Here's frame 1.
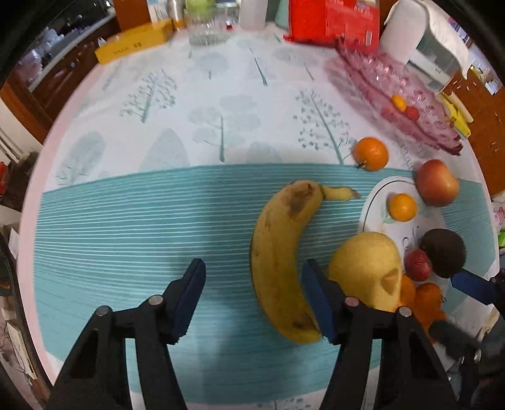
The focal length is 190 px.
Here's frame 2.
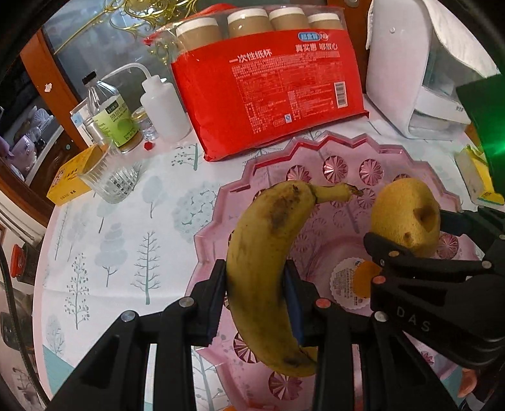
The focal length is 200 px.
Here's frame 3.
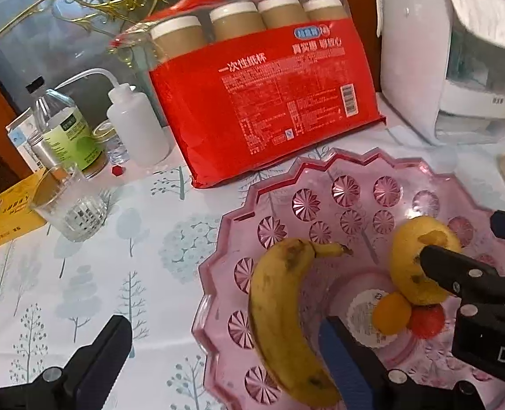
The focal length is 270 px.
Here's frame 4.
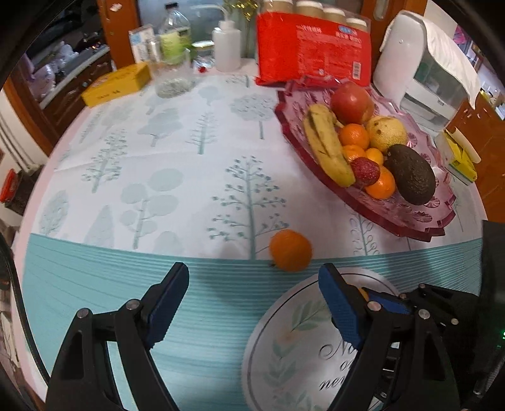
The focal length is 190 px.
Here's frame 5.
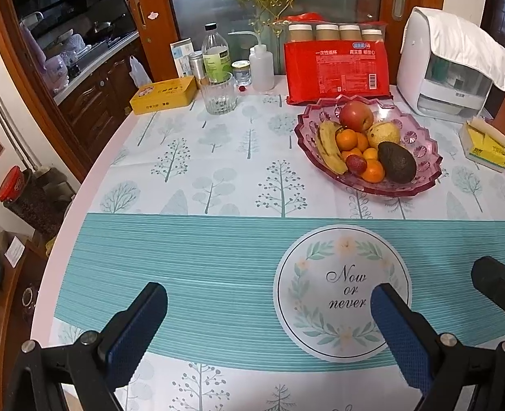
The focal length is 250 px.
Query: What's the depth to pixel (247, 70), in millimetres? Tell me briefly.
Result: Close to 627 mm.
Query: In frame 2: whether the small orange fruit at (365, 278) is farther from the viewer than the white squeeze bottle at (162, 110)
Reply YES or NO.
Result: NO
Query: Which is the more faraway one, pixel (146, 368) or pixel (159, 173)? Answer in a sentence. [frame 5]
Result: Pixel (159, 173) lies farther out.
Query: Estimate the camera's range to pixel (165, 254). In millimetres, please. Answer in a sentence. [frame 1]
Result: The camera is 152 mm from pixel (165, 254).
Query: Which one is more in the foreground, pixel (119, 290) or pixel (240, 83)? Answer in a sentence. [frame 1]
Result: That's pixel (119, 290).
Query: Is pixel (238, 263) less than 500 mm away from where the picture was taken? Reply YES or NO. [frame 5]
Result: YES
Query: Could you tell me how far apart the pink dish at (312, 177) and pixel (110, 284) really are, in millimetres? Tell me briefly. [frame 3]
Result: Around 243 mm, point to point.
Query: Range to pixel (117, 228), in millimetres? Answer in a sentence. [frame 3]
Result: It's about 318 mm away.
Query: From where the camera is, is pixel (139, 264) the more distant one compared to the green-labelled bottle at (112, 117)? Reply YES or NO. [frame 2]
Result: NO
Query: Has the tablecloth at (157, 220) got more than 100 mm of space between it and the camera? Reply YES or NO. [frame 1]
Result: YES
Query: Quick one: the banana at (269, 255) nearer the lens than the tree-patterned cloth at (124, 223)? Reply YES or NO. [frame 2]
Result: YES
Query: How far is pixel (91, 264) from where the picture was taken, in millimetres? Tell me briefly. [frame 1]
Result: 140 mm.
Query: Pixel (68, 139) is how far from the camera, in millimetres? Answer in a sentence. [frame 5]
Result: I'd say 1031 mm.
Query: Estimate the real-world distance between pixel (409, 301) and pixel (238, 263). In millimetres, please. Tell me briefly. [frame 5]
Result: Straight line: 260 mm.
